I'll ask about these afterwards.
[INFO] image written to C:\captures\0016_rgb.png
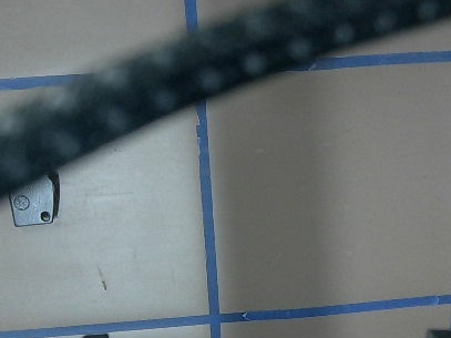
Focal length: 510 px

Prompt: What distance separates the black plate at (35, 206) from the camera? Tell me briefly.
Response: Approximately 46.1 centimeters.

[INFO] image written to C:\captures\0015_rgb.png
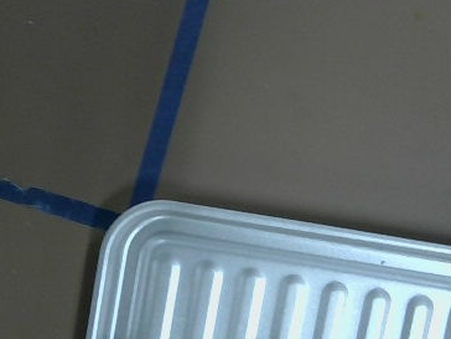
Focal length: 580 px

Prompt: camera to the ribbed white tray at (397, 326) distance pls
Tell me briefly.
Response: The depth is 26.8 centimeters.

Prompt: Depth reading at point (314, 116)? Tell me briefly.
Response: Looks like 26.8 centimeters.

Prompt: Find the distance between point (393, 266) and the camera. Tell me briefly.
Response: Close to 26.8 centimeters.

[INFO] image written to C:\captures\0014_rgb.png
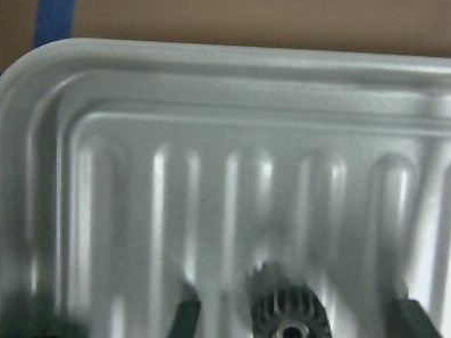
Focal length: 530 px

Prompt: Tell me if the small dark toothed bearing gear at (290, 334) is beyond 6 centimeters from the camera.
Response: yes

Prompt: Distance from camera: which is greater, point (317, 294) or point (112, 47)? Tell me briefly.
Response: Point (317, 294), it's more distant.

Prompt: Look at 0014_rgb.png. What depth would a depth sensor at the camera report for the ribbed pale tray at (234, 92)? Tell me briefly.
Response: I'd say 14.4 centimeters.

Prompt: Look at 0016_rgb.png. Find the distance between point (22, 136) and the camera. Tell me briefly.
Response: 10.7 centimeters.

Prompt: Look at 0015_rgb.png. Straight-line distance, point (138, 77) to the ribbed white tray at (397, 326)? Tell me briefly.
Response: It's about 16.7 centimeters.

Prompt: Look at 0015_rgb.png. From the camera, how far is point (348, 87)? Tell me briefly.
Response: About 26.8 centimeters from the camera.

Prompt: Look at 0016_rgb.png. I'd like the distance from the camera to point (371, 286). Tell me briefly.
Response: Somewhere near 50.9 centimeters.

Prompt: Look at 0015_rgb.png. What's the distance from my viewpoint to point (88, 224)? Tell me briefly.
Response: Maybe 26.8 centimeters.

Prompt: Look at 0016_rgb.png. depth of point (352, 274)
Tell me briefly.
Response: Approximately 50.5 centimeters.

